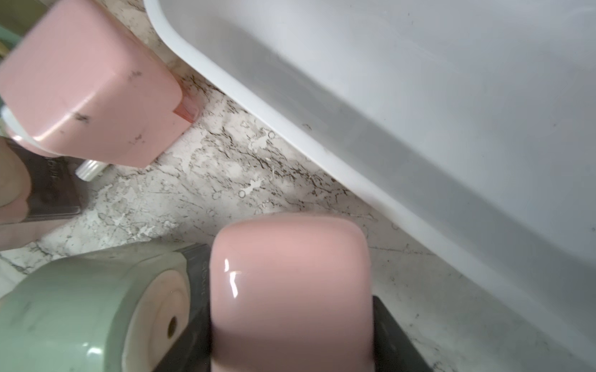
From this vantage point, how far off is the spot at (28, 326)?
[A] 137 millimeters [B] 59 millimeters [C] 208 millimeters [D] 90 millimeters
D

Depth estimate for the spot at (348, 140), please.
[A] 175 millimeters [B] 362 millimeters
A

Which of the spot at (311, 349) and the spot at (186, 224) is the camera farther from?
[A] the spot at (186, 224) [B] the spot at (311, 349)
A

If I'm looking through this camera, how far away is the spot at (564, 114)?
[A] 91 millimeters [B] 50 millimeters [C] 27 millimeters [D] 167 millimeters
D

Find the distance between the spot at (67, 196) and the camera.
[A] 36 millimeters [B] 17 millimeters [C] 79 millimeters [D] 171 millimeters
D

Please verify whether the lens is less than 50 millimeters from the spot at (103, 125).
[A] No [B] Yes
A

